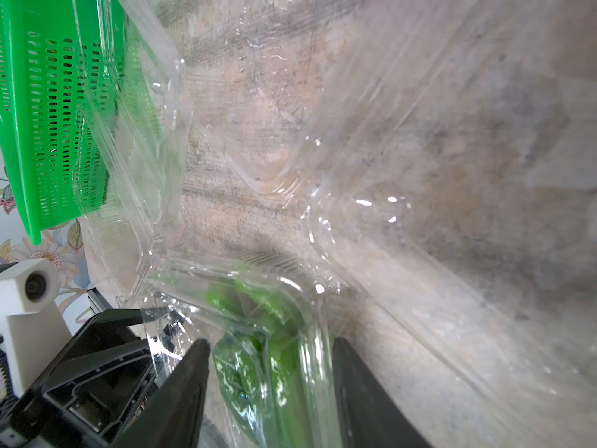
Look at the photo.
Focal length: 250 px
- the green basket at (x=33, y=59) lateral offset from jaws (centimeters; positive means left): 21.1
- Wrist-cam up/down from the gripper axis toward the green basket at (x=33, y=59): up
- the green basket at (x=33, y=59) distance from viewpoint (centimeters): 22.1
